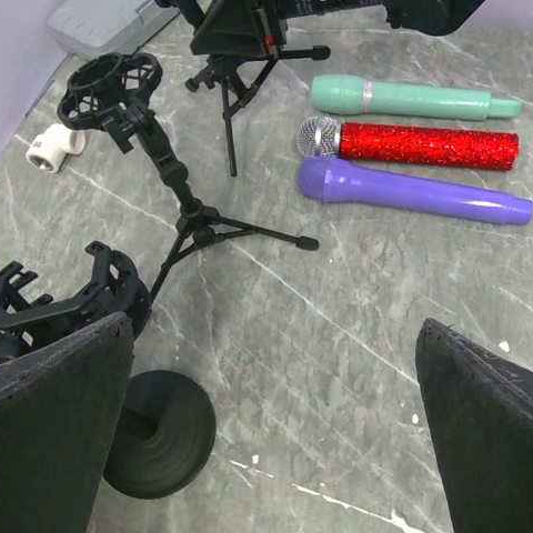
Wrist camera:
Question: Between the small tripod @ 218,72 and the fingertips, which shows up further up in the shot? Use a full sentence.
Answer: In the shot, the small tripod @ 218,72 appears further up.

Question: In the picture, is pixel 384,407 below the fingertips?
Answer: Yes.

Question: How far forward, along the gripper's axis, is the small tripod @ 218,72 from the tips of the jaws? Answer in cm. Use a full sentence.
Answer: The fingertips would draw level with the small tripod @ 218,72 after a forward move of 41.0 centimetres.

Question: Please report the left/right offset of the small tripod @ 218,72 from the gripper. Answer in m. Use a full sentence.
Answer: With respect to the gripper tips, the lateral displacement of the small tripod @ 218,72 is 0.080 metres left.

